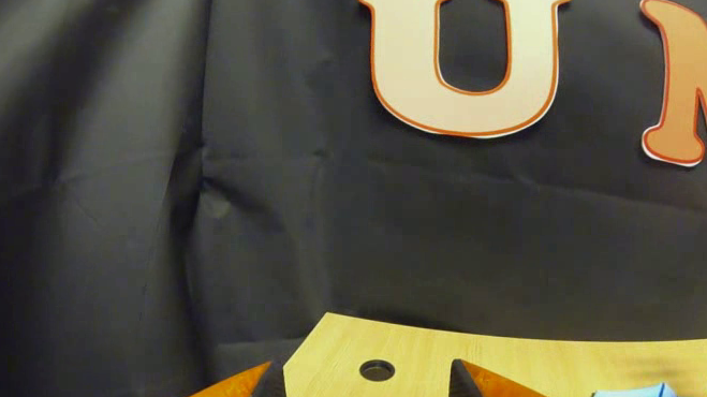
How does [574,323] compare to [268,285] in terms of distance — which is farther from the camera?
[268,285]

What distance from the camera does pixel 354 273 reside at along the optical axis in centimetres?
60.4

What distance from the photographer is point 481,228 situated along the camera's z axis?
0.51 metres

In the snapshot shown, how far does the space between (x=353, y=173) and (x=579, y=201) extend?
367 mm

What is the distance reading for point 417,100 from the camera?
19.91 inches

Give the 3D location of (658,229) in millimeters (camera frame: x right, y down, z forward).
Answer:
(484, 37, 385)

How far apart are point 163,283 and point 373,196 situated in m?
0.38

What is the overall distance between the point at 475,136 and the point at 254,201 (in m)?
0.38

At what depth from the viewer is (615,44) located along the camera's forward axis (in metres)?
0.34

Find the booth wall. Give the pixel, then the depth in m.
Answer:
(111,162), 0.407 m

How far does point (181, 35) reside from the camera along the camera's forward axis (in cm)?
45.7

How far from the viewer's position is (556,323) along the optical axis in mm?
486

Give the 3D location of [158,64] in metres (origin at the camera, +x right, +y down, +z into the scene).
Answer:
(-0.302, -0.244, 0.436)

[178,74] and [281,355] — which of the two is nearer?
[178,74]

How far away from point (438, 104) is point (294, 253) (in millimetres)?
378

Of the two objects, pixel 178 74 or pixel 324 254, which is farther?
pixel 324 254

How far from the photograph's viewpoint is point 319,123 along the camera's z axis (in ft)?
1.90

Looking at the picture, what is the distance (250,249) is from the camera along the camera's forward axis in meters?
0.60
